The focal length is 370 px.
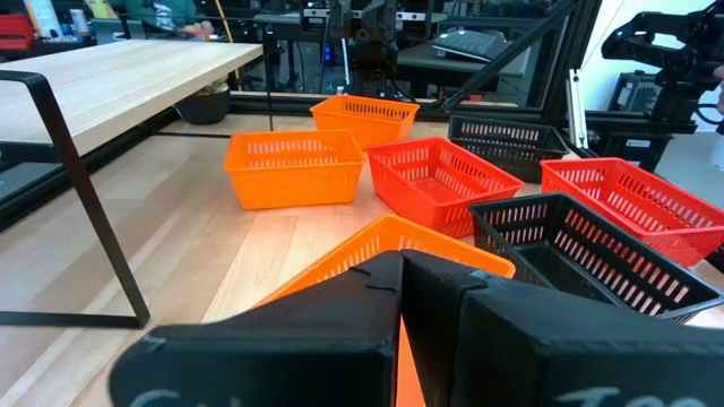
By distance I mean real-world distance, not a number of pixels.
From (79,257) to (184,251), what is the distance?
15.0 centimetres

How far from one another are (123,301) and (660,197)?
782mm

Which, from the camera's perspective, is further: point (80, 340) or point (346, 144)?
point (346, 144)

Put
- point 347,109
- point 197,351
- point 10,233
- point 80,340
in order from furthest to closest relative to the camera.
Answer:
1. point 347,109
2. point 10,233
3. point 80,340
4. point 197,351

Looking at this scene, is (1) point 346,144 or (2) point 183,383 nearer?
(2) point 183,383

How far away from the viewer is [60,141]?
0.292 m

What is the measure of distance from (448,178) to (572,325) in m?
0.667

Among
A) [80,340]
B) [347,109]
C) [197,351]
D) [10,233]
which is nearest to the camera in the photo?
[197,351]

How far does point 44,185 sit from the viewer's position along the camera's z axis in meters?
0.619

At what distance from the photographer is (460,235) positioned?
1.793ft

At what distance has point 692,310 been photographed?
0.357m

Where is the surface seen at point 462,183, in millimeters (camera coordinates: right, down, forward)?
(176, -42, 666)

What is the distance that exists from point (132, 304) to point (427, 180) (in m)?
0.522

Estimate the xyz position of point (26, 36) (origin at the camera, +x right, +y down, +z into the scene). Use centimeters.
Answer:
(-132.5, -66.6, 142.1)

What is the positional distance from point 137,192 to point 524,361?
748 millimetres

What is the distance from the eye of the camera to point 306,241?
0.545 metres

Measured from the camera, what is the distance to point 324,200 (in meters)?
0.631

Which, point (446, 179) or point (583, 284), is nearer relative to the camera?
point (583, 284)

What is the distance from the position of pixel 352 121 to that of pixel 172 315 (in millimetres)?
511

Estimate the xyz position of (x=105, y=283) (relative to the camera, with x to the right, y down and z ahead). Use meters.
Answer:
(-0.332, 0.098, 0.463)

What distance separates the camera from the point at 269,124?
3.245 ft

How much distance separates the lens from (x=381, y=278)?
0.237 feet

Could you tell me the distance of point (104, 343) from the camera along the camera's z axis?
38.8 cm
